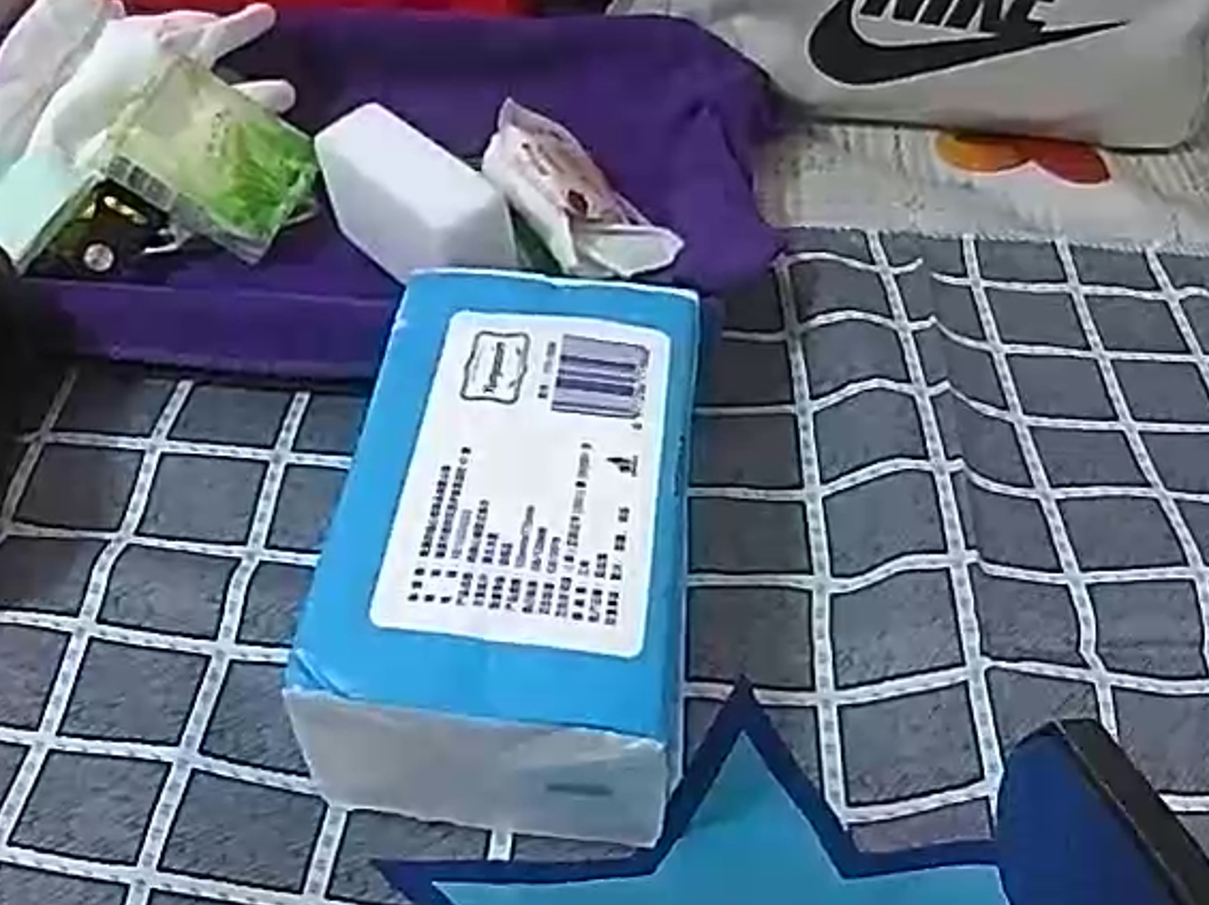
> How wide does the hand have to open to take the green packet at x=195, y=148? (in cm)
7.5 centimeters.
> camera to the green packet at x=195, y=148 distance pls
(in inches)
19.0 inches.
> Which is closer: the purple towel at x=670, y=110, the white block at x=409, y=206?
The white block.
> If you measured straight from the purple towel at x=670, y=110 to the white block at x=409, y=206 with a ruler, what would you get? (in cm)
14.6 centimeters.
